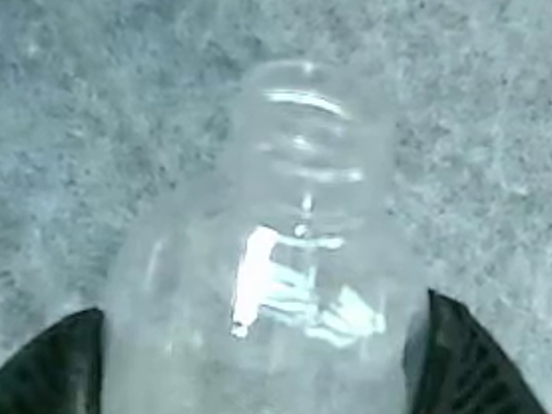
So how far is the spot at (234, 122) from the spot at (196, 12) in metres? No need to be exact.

about 0.02 m

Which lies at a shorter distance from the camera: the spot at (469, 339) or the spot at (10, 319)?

the spot at (469, 339)

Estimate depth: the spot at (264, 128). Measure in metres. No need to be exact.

about 0.16 m

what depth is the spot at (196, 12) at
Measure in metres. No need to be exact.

about 0.16 m

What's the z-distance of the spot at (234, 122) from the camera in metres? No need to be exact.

about 0.16 m

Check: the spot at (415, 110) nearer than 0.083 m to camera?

no

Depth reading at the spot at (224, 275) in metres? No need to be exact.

about 0.15 m

